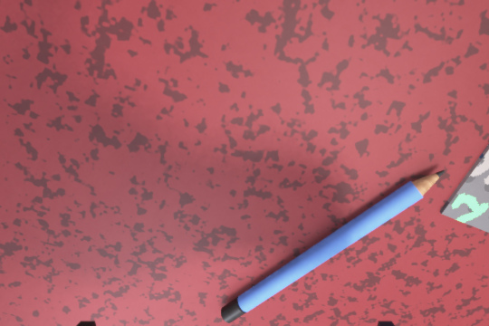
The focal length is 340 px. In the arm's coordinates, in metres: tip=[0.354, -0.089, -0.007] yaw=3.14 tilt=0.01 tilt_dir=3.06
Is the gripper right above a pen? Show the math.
Pen: at (330, 246)
Spot straight below the gripper: (246, 249)
Error right in the picture ≈ 0.035 m
Error up in the picture ≈ 0.008 m
Picture right, in the arm's axes = (cos(yaw), sin(yaw)) = (cos(3.14), sin(3.14)) = (-1.000, 0.002)
Picture up, in the arm's axes = (-sin(yaw), cos(yaw)) = (-0.002, -1.000)
Move = error right × picture right + error up × picture up = 0.035 × (-1.000, 0.002) + 0.008 × (-0.002, -1.000) = (-0.035, -0.008) m
New position = tip + move = (0.354, -0.089) + (-0.035, -0.008) = (0.319, -0.097) m
Distance to move = √((-0.035)² + (-0.008)²) = 0.036 m
Lined up (within 0.02 m)? 0.036 ≥ 0.02, so no
